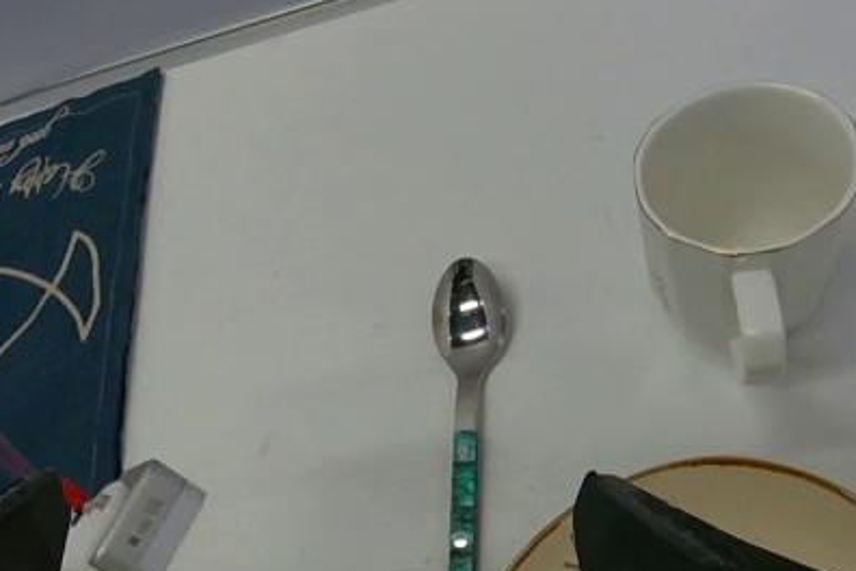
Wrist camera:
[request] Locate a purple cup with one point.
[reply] I don't see a purple cup.
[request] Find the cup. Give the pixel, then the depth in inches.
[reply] column 744, row 202, 15.1 inches
